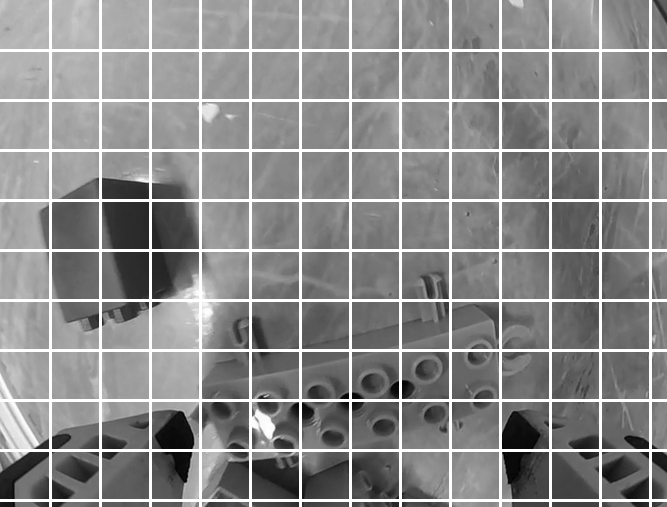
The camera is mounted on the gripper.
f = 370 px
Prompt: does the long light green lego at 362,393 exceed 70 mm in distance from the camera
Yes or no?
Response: yes

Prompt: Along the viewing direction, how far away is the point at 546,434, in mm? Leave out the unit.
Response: 68

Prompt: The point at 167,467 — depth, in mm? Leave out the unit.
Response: 75

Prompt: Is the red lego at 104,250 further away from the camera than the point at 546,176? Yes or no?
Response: no

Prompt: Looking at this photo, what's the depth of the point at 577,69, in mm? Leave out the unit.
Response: 107

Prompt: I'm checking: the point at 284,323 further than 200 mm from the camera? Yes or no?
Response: no

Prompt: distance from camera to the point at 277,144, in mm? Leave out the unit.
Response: 116

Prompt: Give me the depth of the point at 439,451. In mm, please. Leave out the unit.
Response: 127

